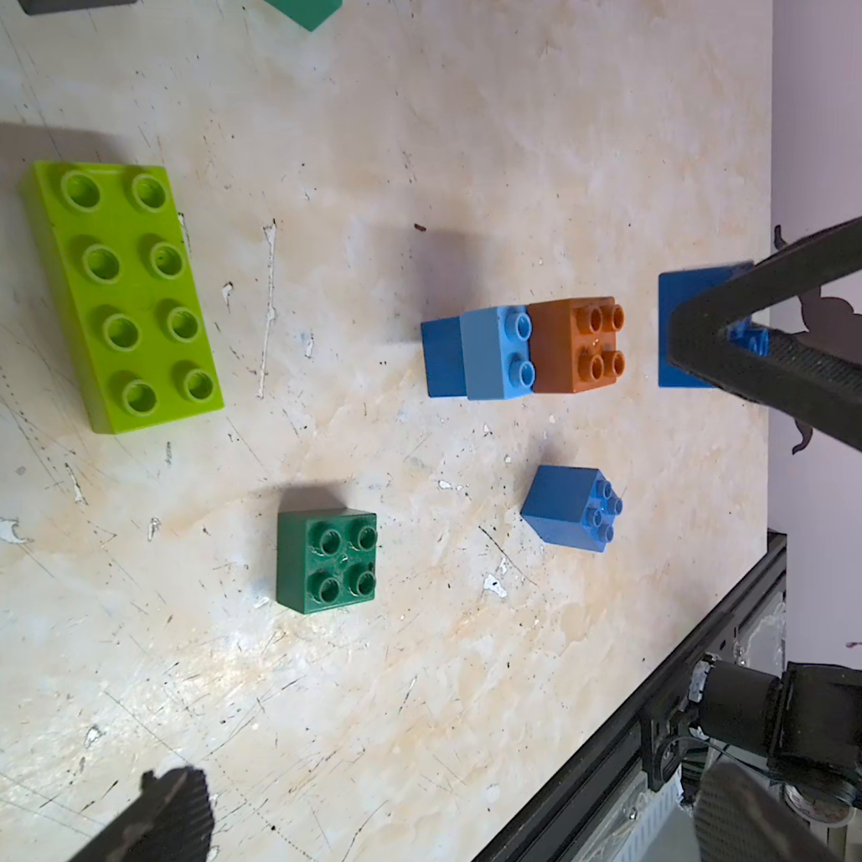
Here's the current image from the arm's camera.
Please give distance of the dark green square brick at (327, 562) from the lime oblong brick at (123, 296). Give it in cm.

I get 10 cm.

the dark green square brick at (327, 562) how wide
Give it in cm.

Something like 4 cm.

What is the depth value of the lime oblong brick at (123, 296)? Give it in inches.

Depth: 6 in.

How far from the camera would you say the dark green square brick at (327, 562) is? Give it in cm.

That's 20 cm.

